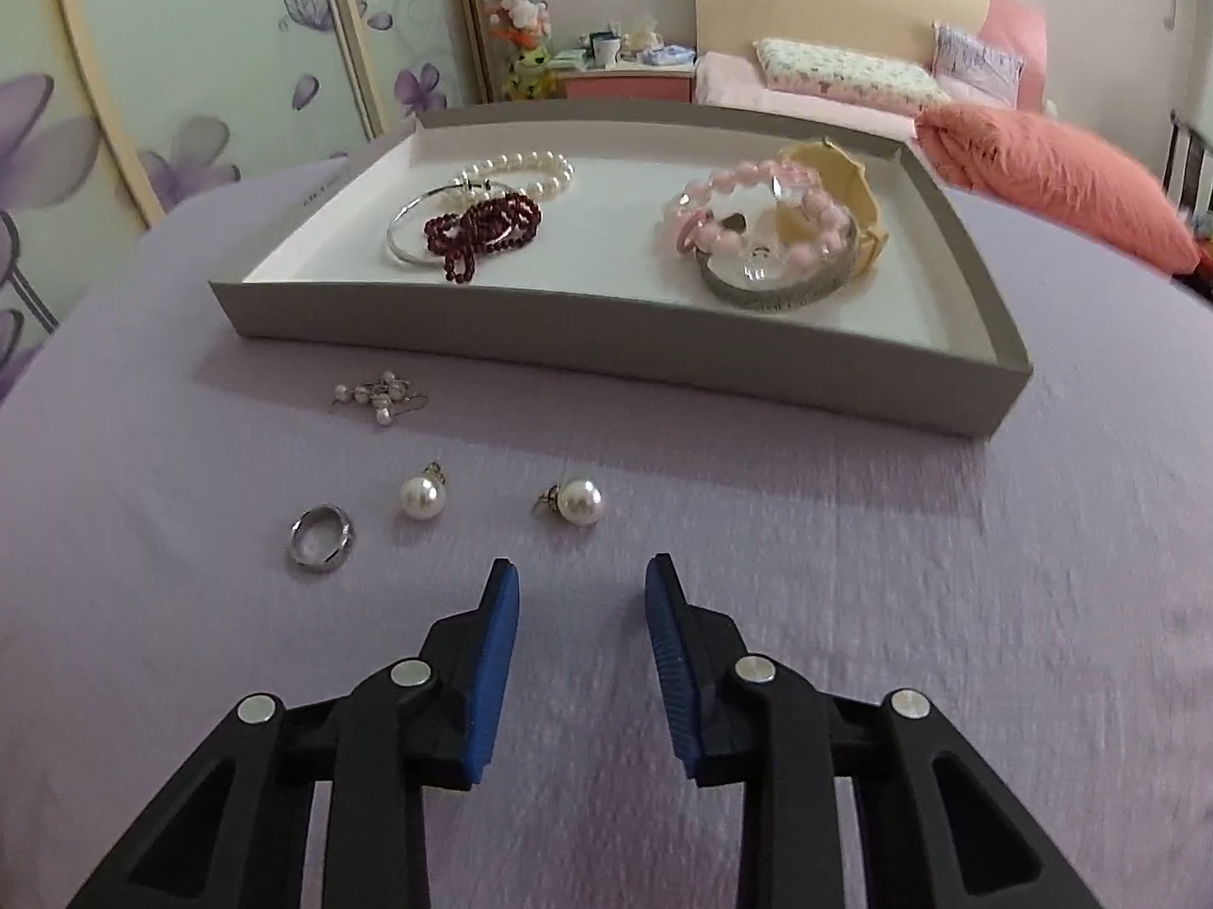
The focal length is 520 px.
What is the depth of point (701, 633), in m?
0.088
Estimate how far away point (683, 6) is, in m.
1.411
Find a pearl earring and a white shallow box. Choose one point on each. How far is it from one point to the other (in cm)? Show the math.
Pearl earring: at (421, 493), depth: about 14.0 cm
White shallow box: at (289, 287), depth: about 17.3 cm
Offset across the image: about 10.1 cm
Depth offset = 17.3 - 14.0 = 3.3 cm
Straight-line distance = sqrt(offset across the image^2 + depth offset^2) = sqrt(10.1^2 + 3.3^2) = 10.6 cm
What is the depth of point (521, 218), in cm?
22.9
